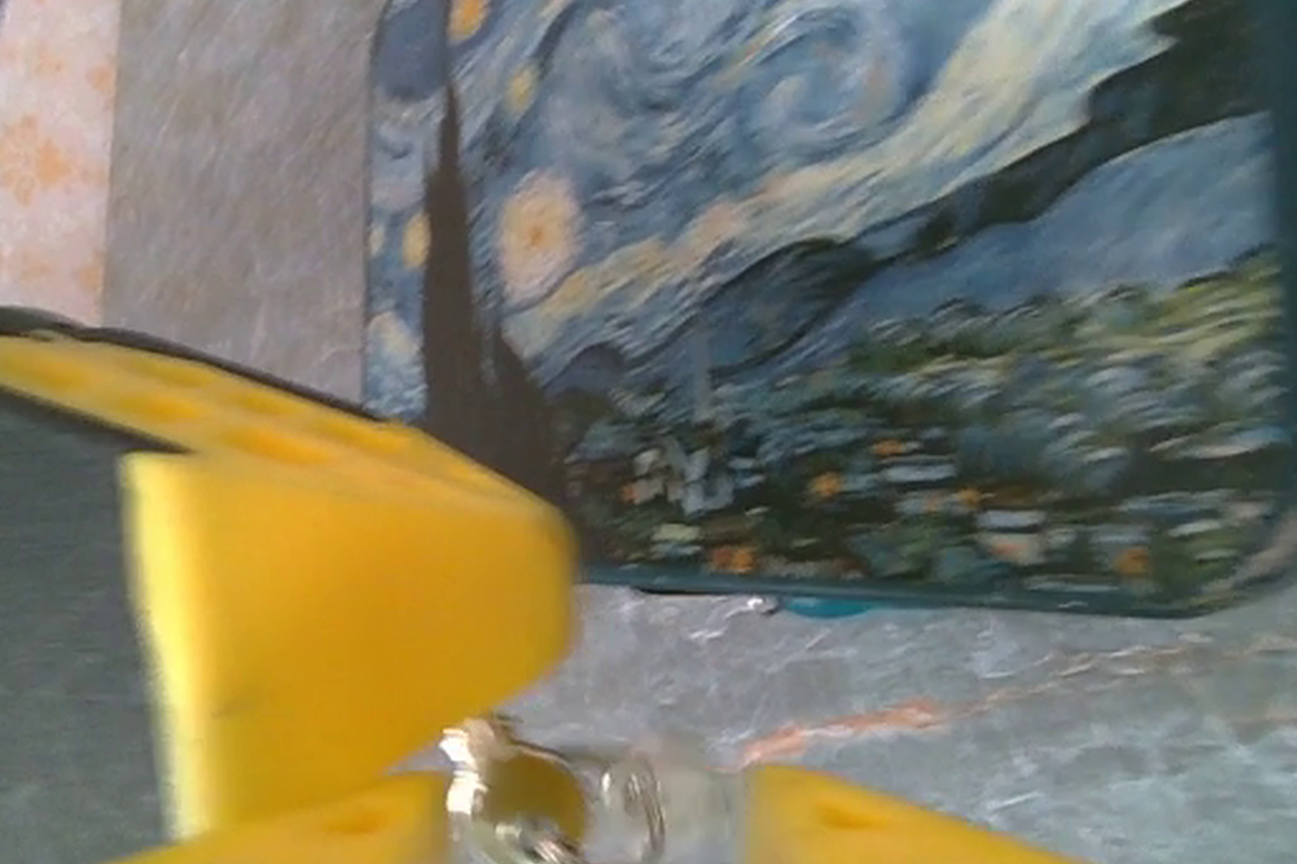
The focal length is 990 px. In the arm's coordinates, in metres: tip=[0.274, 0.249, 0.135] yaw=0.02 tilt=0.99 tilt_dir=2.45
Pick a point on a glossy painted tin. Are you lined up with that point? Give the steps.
Glossy painted tin: at (837, 222)
Where the gripper would land, going straight down: (1114, 695)
Error right in the image ≈ -0.001 m
Error up in the image ≈ 0.067 m
Image right, in the arm's axes = (cos(yaw), sin(yaw)) = (cos(0.02), sin(0.02)) = (1.000, 0.020)
Image up, in the arm's axes = (-sin(yaw), cos(yaw)) = (-0.020, 1.000)
Move = error right × image right + error up × image up = -0.001 × (1.000, 0.020) + 0.067 × (-0.020, 1.000) = (-0.002, 0.067) m
Target = tip + move = (0.274, 0.249) + (-0.002, 0.067) = (0.272, 0.316) m
Length of the move = √((-0.002)² + 0.067²) = 0.067 m
Lined up (within 0.02 m)? 0.067 ≥ 0.02, so no
